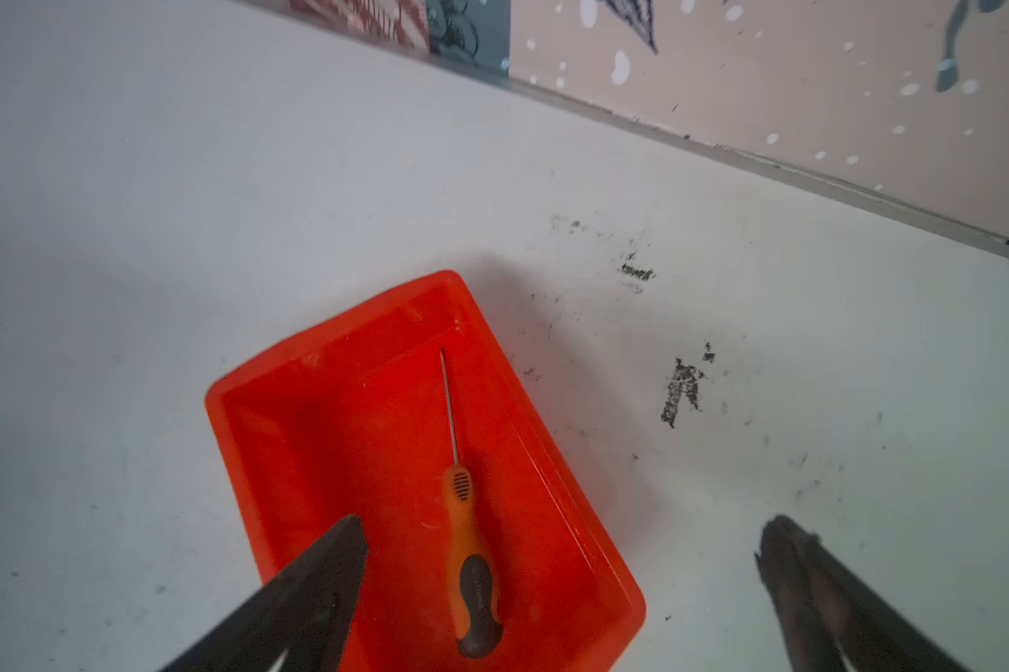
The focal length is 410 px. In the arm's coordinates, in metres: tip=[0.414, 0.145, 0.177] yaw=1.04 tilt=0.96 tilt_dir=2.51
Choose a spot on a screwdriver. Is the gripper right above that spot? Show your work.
Screwdriver: at (474, 590)
Where the gripper would land: (529, 540)
Offset right in the picture ≈ -0.028 m
Offset up in the picture ≈ -0.020 m
Picture right, in the arm's axes = (cos(yaw), sin(yaw)) = (cos(1.04), sin(1.04)) = (0.506, 0.862)
Picture up, in the arm's axes = (-sin(yaw), cos(yaw)) = (-0.862, 0.506)
Move = offset right × picture right + offset up × picture up = -0.028 × (0.506, 0.862) + (-0.020) × (-0.862, 0.506) = (0.003, -0.034) m
New position = tip + move = (0.414, 0.145) + (0.003, -0.034) = (0.417, 0.111) m
Distance to move = √(0.003² + (-0.034)²) = 0.034 m
Lined up (within 0.02 m)? 0.034 ≥ 0.02, so no
